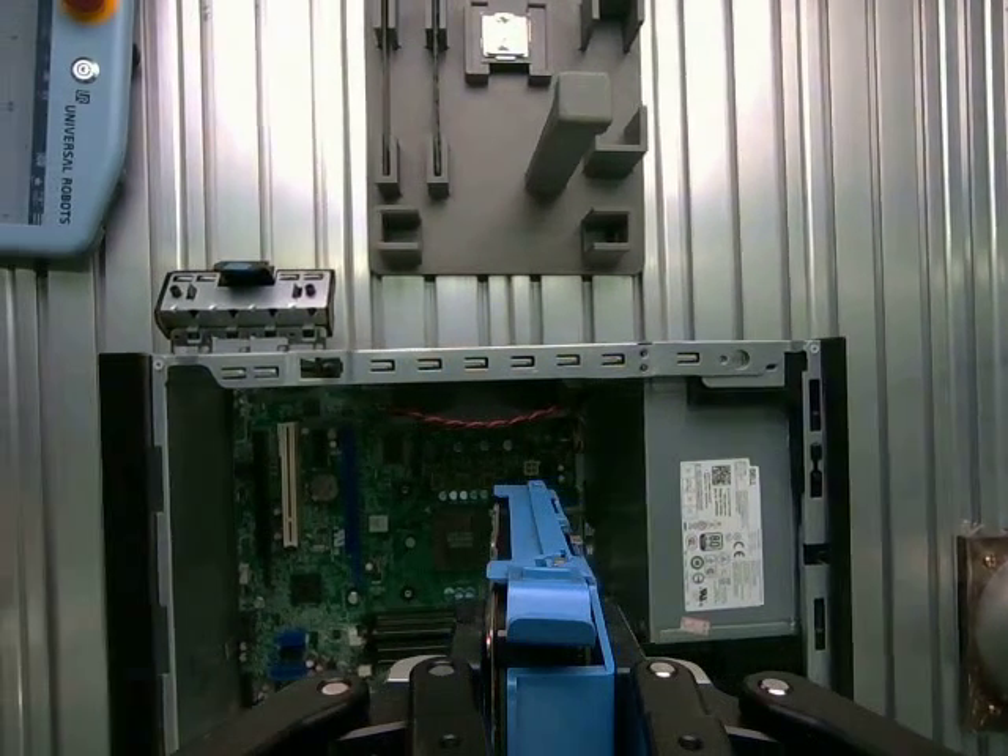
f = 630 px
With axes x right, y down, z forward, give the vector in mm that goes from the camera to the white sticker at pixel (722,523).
(113, 71, 321)
